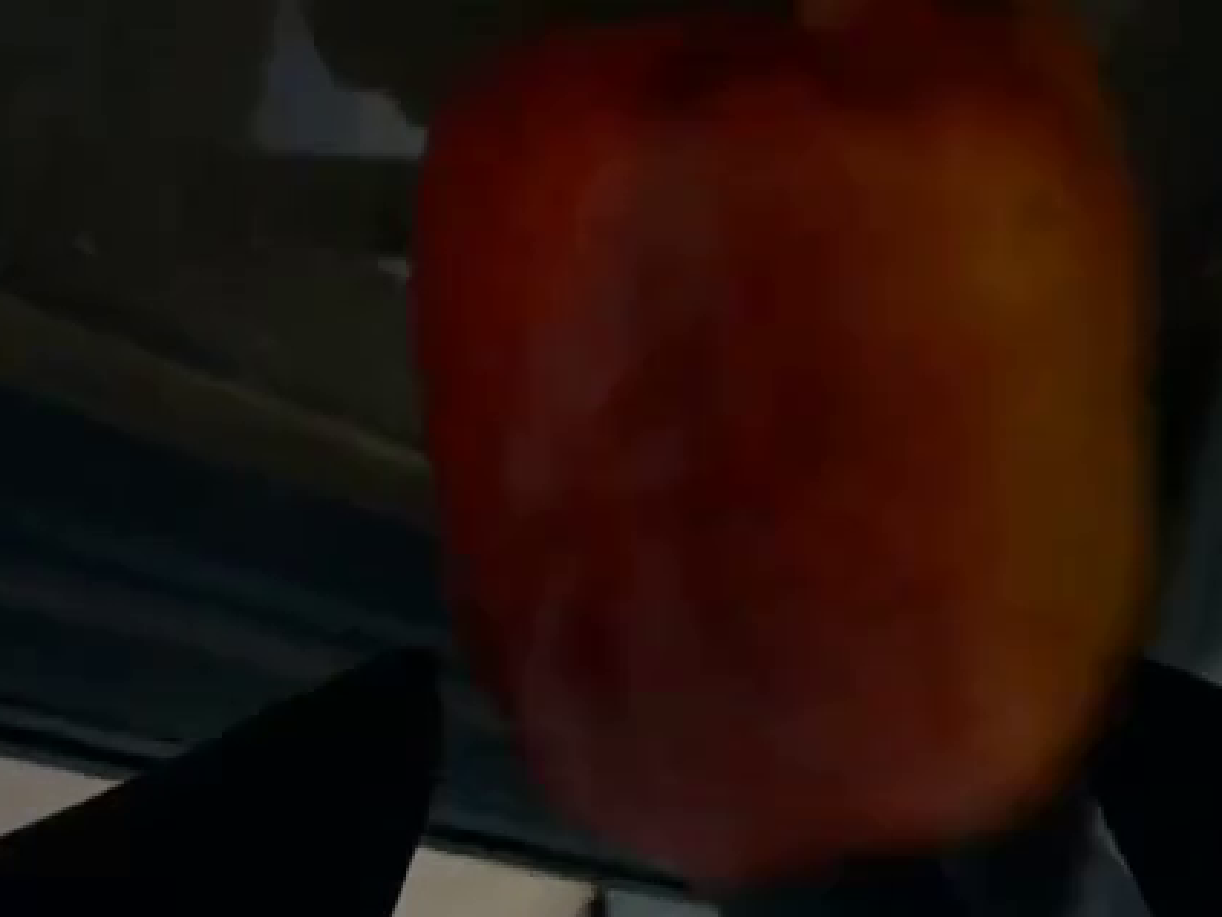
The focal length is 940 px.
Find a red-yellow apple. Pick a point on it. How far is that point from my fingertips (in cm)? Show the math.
Where the fingertips would meet: pixel (776, 691), depth ≈ 11.0 cm
Red-yellow apple: pixel (768, 433), depth ≈ 7.3 cm
Forward = object depth - fingertip depth = 7.3 - 11.0 = -3.7 cm
Right of the fingertips ≈ -0.4 cm
Down from the fingertips ≈ -2.6 cm
Distance = sqrt(forward^2 + right^2 + down^2) = sqrt((-3.7)^2 + (-0.4)^2 + (-2.6)^2) = 4.5 cm
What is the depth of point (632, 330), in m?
0.072
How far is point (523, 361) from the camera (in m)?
0.075
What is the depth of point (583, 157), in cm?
6.9
